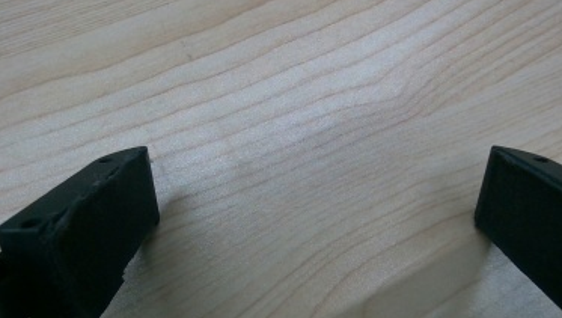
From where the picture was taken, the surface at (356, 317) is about 8.6 centimetres away.
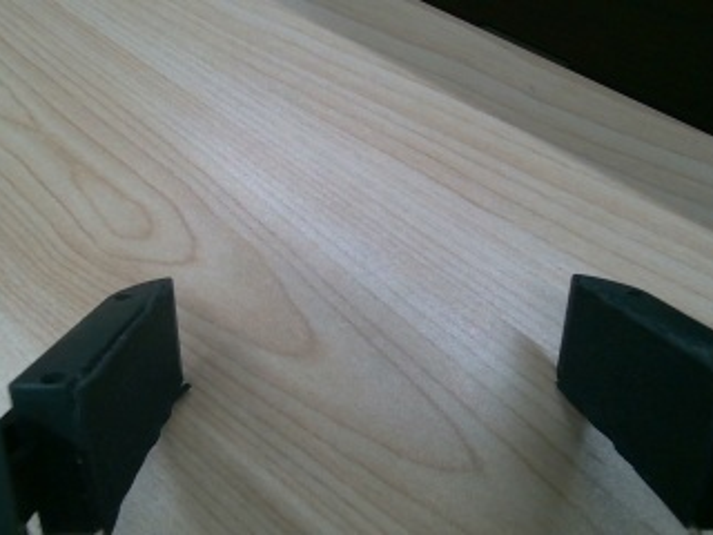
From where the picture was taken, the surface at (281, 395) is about 10.0 centimetres away.
